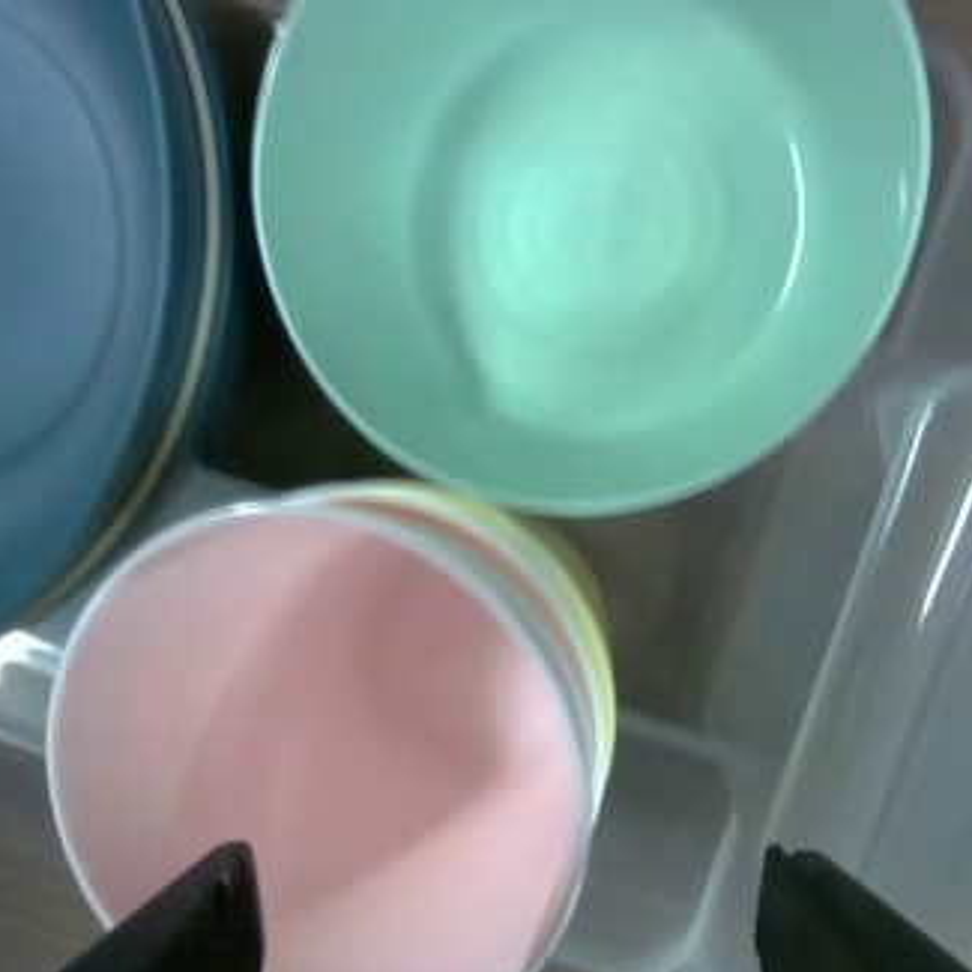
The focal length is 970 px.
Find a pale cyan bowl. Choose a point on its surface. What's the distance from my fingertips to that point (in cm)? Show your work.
Where the fingertips would meet: at (533, 891), depth ≈ 9.5 cm
Pale cyan bowl: at (587, 189), depth ≈ 21.8 cm
Forward = object depth - fingertip depth = 21.8 - 9.5 = 12.3 cm
Right of the fingertips ≈ 1.2 cm
Down from the fingertips ≈ -11.2 cm
Total distance = √(forward² + right² + down²) = √(12.3² + 1.2² + (-11.2)²) = 16.7 cm
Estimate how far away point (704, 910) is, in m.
0.256
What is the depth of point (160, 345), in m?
0.193
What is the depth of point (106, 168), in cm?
22.4
